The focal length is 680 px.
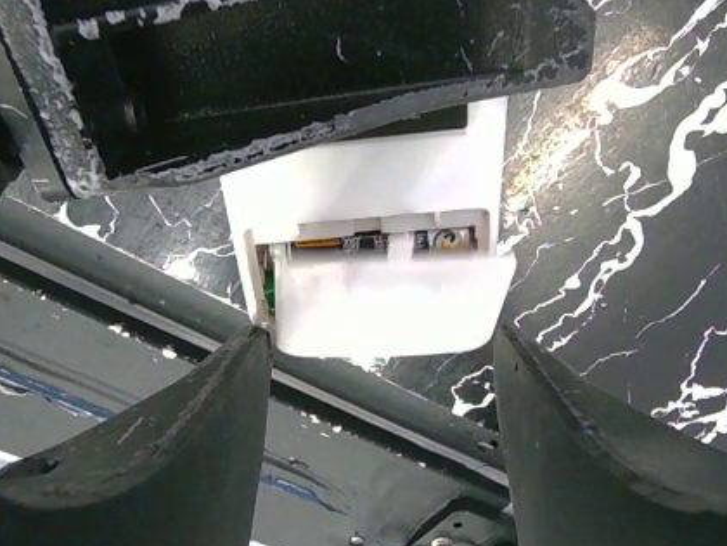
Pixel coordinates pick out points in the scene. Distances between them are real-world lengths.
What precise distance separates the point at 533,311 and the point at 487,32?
0.240 m

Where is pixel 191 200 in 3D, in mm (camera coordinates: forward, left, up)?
(292, 73, 31)

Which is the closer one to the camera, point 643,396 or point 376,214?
point 376,214

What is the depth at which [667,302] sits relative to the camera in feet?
1.054

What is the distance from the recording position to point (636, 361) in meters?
0.345

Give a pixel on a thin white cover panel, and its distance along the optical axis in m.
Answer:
[386,309], 0.145 m

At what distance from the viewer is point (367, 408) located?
0.376 meters

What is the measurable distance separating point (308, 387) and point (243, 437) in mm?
250

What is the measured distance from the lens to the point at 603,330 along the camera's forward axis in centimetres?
33.2

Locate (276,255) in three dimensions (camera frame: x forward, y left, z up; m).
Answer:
(0.140, 0.018, 0.004)

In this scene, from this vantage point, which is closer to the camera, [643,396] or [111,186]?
[111,186]

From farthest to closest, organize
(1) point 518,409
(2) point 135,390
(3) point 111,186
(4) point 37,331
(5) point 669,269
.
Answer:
(2) point 135,390
(4) point 37,331
(5) point 669,269
(1) point 518,409
(3) point 111,186

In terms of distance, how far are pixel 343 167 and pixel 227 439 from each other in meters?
0.052

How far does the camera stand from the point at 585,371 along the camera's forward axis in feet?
1.148

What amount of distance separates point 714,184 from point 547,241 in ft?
0.242

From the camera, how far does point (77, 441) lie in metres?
0.088

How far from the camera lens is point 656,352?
0.341 meters

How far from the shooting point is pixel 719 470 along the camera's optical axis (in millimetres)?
70
